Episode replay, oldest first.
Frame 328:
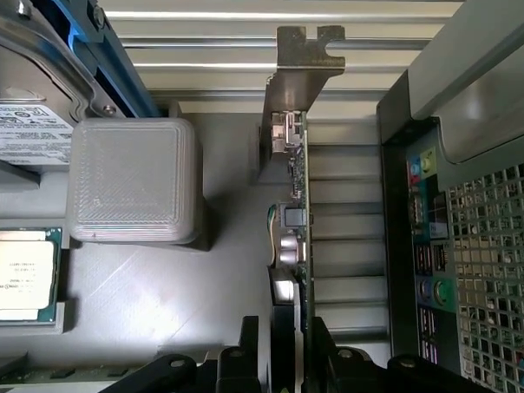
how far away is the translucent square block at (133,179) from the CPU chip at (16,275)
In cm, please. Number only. 16.6
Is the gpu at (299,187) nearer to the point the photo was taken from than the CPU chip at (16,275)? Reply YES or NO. YES.
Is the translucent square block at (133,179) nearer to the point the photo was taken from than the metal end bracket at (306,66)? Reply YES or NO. YES.
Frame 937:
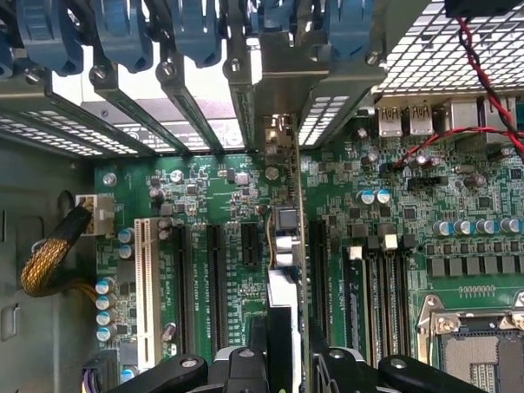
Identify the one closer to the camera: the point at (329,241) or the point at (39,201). point at (39,201)
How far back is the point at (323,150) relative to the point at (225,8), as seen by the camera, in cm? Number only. 11.8
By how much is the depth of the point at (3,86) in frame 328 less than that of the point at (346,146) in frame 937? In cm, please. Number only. 10.4
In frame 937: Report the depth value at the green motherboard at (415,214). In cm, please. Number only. 20.8
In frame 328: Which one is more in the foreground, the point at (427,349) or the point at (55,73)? point at (55,73)
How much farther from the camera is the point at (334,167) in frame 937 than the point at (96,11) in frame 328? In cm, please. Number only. 11.2
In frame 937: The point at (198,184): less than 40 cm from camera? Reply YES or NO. YES.
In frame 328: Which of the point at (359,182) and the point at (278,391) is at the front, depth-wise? point at (278,391)
